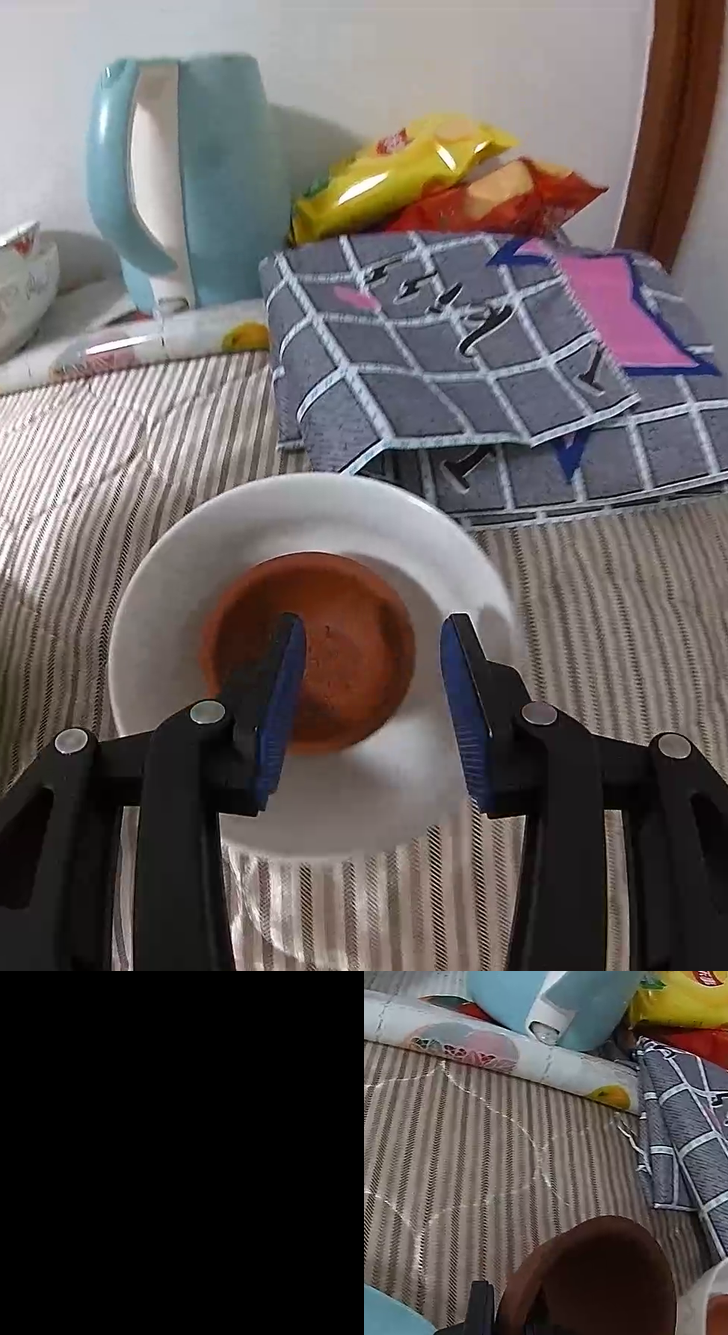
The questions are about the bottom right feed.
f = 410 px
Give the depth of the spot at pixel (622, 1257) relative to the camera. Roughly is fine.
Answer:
Relative to the camera, the spot at pixel (622, 1257) sits at a depth of 13 centimeters.
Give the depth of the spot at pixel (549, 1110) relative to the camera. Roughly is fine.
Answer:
Relative to the camera, the spot at pixel (549, 1110) sits at a depth of 31 centimeters.
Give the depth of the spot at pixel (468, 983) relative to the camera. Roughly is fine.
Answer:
Relative to the camera, the spot at pixel (468, 983) sits at a depth of 34 centimeters.
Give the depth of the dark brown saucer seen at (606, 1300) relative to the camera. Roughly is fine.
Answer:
Relative to the camera, the dark brown saucer seen at (606, 1300) sits at a depth of 14 centimeters.
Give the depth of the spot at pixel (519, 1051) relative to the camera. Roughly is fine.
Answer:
Relative to the camera, the spot at pixel (519, 1051) sits at a depth of 29 centimeters.
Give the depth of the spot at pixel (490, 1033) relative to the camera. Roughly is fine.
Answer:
Relative to the camera, the spot at pixel (490, 1033) sits at a depth of 28 centimeters.
